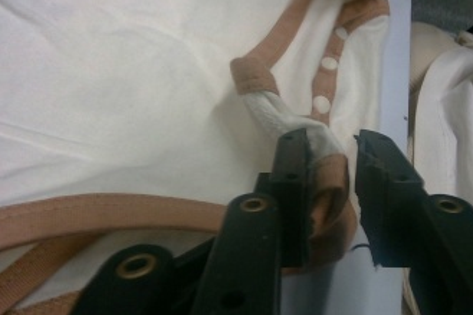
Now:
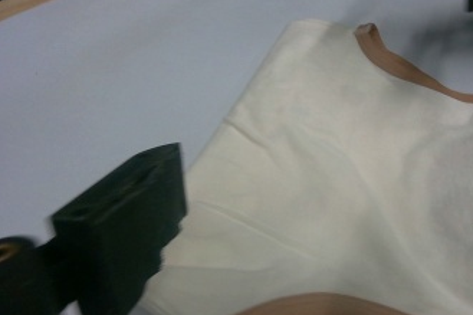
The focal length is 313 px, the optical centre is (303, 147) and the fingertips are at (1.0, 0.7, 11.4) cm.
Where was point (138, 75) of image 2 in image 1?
out of view
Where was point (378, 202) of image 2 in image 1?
[219, 91]
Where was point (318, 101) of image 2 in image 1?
out of view
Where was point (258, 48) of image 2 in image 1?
out of view
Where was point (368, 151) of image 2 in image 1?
[213, 33]
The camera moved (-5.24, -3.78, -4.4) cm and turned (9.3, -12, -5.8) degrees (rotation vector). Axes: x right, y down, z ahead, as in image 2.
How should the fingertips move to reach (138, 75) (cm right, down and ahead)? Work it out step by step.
Match in image 1: out of view, so can't triangulate
Estimated depth ≈ 26.7 cm
Right of the camera = (x - centre x) × depth / focal length = (138 - 303) × 26.7 / 313 = -14.1 cm
Down from the camera = (y - centre y) × depth / focal length = (75 - 147) × 26.7 / 313 = -6.1 cm
Offset = (right, down, depth) - fingertips = (-14.1, -6.1, 26.7) - (1.0, 0.7, 11.4) = (-15.1, -6.8, 15.3) cm
Is that point where the fingertips would close? no
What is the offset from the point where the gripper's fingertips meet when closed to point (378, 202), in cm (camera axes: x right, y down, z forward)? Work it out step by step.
Match in image 1: (219, 91)
Lens distortion: small
With the camera's turn undone = (219, 91) rotated by (-9.3, 12, 5.8) degrees = (291, 139)
Disparity in x = 291 - 378 = -87 px
Pixels from centre = 291 - 303 = -12 px
Depth = (focal length × move right - pixels from centre × move ahead) / disparity = (313 × (-5.24) - (-12) × (-4.4)) / (-87) = (-1640.12 - 52.8) / (-87) = -1692.92 / (-87) = 19.5 cm
Right of the camera = (x - centre x) × depth / focal length = (378 - 303) × 19.5 / 313 = 4.7 cm
Down from the camera = (y - centre y) × depth / focal length = (202 - 147) × 19.5 / 313 = 3.4 cm
Offset = (right, down, depth) - fingertips = (4.7, 3.4, 19.5) - (1.0, 0.7, 11.4) = (3.7, 2.7, 8.1) cm
Is that point where the fingertips would close? no
